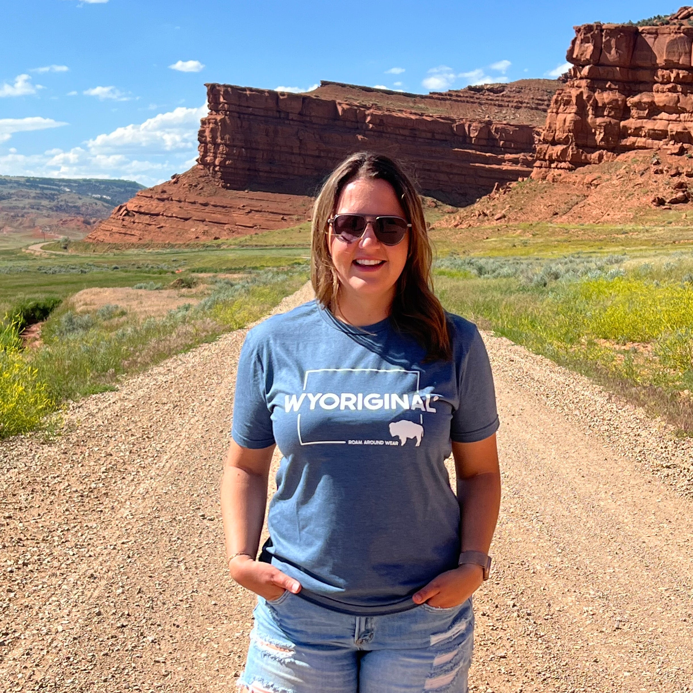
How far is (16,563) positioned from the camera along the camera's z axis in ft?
16.7

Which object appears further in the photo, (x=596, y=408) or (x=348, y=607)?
(x=596, y=408)

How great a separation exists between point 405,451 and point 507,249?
176ft

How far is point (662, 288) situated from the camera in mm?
16781

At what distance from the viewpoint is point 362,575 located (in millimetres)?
2168

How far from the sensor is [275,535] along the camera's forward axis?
7.79ft

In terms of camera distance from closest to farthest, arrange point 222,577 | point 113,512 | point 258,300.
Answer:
point 222,577 < point 113,512 < point 258,300

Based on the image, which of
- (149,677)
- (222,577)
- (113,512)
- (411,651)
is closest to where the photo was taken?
(411,651)

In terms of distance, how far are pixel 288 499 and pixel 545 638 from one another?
2519 mm

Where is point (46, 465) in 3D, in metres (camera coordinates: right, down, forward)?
(-3.04, 1.21, 7.19)

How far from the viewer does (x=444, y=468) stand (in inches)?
92.6

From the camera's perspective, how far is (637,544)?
5.33 metres

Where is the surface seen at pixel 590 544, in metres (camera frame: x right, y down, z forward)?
(1.83, 1.48, 5.32)

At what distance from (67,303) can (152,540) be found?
2691 cm

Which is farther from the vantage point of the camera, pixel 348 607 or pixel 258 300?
pixel 258 300

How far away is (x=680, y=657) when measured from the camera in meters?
3.89

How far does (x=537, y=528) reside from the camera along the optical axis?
18.5ft

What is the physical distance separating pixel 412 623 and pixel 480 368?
841mm

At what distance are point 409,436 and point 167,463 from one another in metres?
5.70

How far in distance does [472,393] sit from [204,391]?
8.84m

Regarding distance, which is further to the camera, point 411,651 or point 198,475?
point 198,475

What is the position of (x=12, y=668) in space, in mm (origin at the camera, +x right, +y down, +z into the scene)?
(-1798, 1734, 3820)

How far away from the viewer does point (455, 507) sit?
93.0 inches
